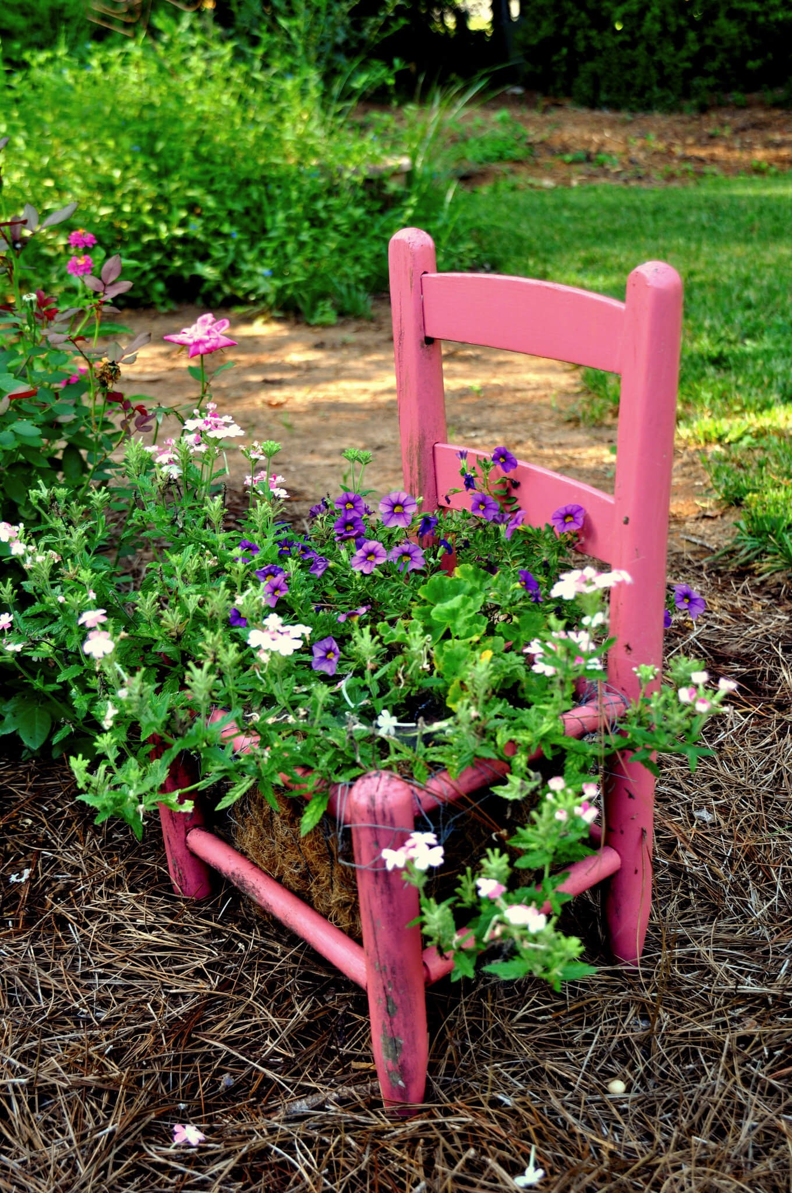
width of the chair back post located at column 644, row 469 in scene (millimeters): 41
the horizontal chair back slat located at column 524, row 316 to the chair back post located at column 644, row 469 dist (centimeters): 17.4
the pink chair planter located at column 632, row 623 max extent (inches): 25.7
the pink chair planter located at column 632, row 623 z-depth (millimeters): 1162
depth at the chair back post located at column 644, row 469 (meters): 1.111
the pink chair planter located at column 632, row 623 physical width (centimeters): 34.5
